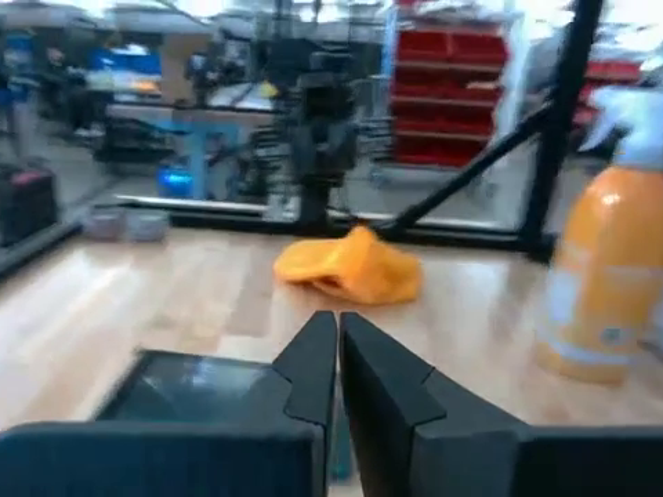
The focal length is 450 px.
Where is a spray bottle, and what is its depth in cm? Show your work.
Location: (612, 278)
Edge pixels: (586, 380), (660, 88)
Size in the image = sqrt((660 - 586)**2 + (380 - 88)**2) = 301 px
Actual size ~ 26.6 cm
Distance = focal length * actual size / size in the image = 450 * 26.6 / 301 = 39.8 cm
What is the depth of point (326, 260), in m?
0.556
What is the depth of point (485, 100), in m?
3.986
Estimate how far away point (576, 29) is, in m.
0.634
